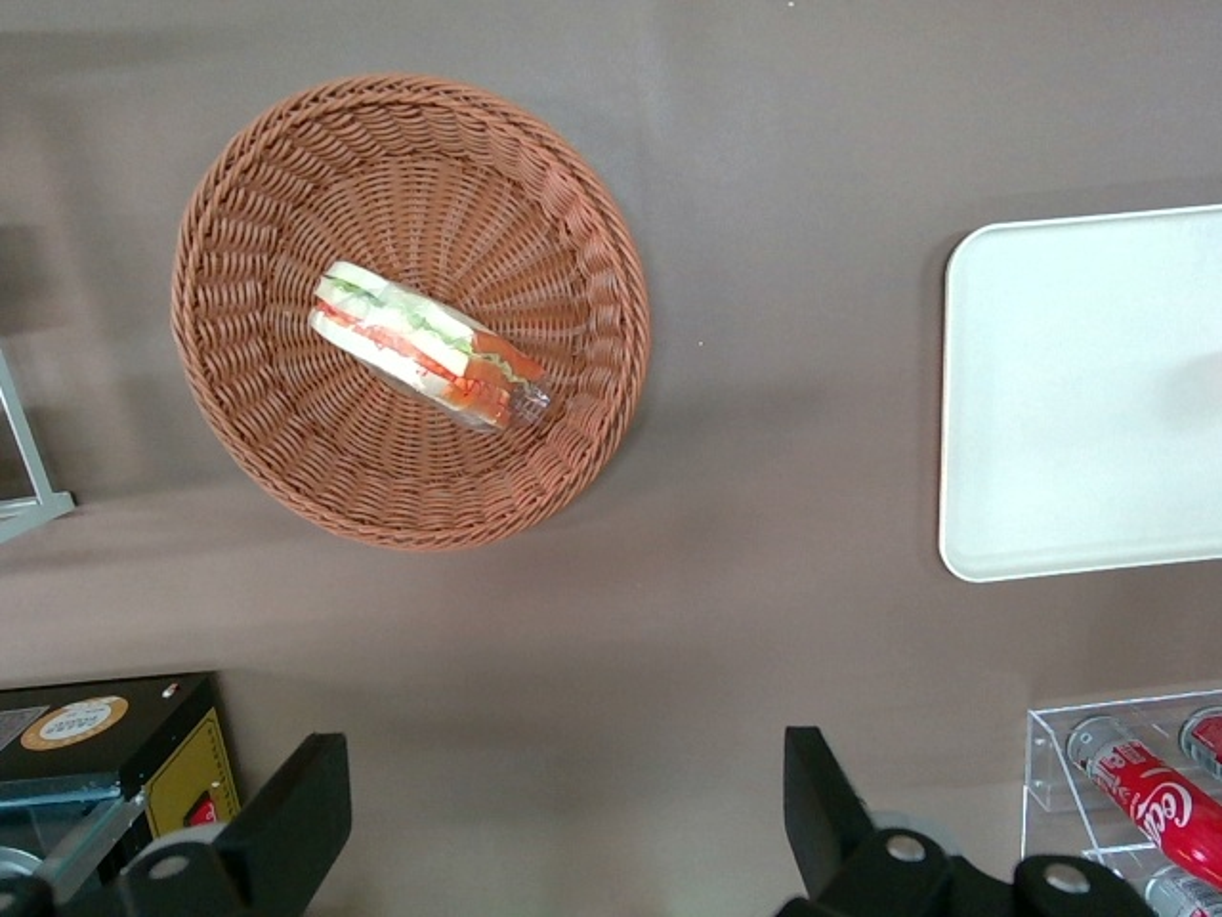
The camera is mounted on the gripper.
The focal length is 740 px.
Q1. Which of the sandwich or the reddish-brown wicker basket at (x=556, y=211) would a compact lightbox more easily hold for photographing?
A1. the sandwich

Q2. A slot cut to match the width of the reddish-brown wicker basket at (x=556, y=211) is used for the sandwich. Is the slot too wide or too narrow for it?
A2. too wide

